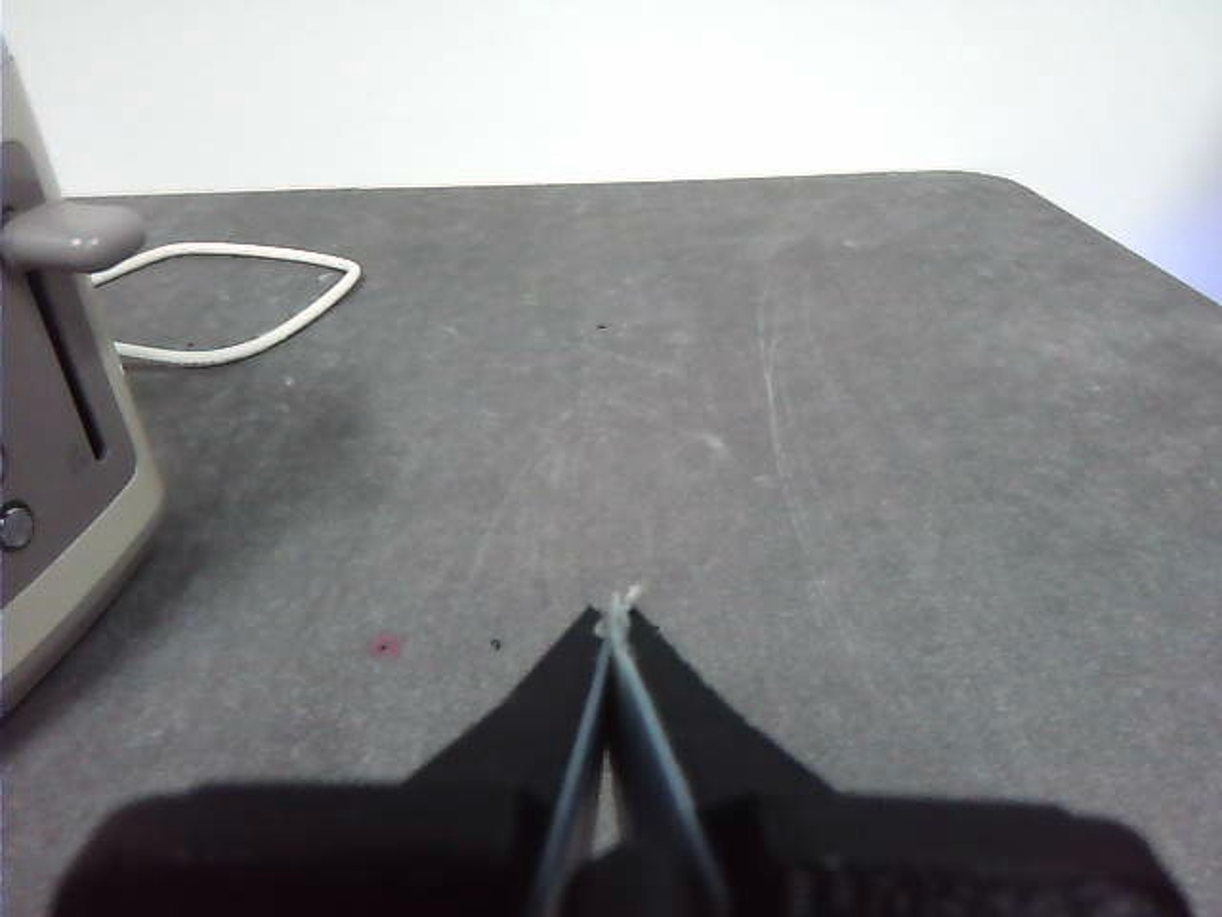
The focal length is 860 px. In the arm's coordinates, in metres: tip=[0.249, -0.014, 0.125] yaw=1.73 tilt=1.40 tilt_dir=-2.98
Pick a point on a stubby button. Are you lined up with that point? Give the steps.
Stubby button: at (16, 526)
Spot straight below the gripper: below the image
Error right in the image: about -0.169 m
Error up in the image: about 0.094 m
Image right, in the arm's axes = (cos(yaw), sin(yaw)) = (cos(1.73), sin(1.73)) = (-0.159, 0.987)
Image up, in the arm's axes = (-sin(yaw), cos(yaw)) = (-0.987, -0.159)
Move = error right * image right + error up * image up = -0.169 * (-0.159, 0.987) + 0.094 * (-0.987, -0.159) = (-0.066, -0.182) m
Goal = tip + move = (0.249, -0.014) + (-0.066, -0.182) = (0.183, -0.196) m
Distance to move = sqrt((-0.066)^2 + (-0.182)^2) = 0.194 m
Lined up (within 0.02 m)? 0.194 >= 0.02, so no
